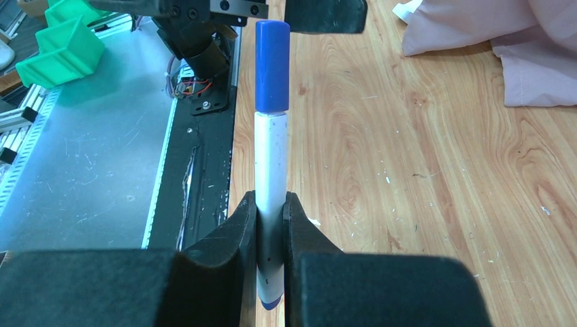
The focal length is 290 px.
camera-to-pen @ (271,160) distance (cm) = 10.9
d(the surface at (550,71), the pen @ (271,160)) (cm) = 39.5
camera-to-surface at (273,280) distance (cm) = 12.1
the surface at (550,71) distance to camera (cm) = 33.3
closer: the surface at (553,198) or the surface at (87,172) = surface at (553,198)
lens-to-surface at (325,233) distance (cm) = 34.3
